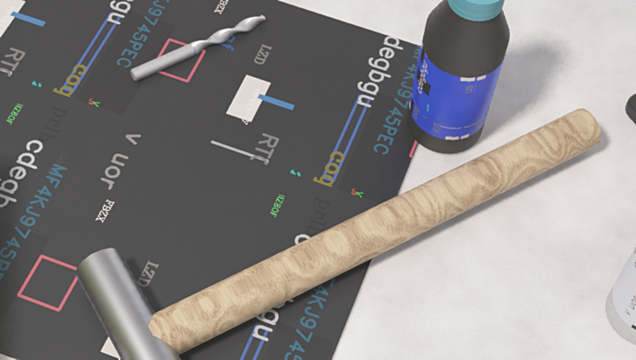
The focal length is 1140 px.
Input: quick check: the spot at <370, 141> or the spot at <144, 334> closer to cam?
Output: the spot at <144, 334>
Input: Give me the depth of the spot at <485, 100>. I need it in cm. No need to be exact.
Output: around 65 cm
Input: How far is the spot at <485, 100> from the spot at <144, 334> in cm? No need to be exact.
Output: around 23 cm
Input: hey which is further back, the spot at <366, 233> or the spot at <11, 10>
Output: the spot at <11, 10>
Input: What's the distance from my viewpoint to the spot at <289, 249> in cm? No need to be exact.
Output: around 62 cm
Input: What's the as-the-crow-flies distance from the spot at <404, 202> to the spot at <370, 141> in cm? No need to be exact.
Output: around 7 cm
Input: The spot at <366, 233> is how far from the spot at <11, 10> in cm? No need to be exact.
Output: around 28 cm
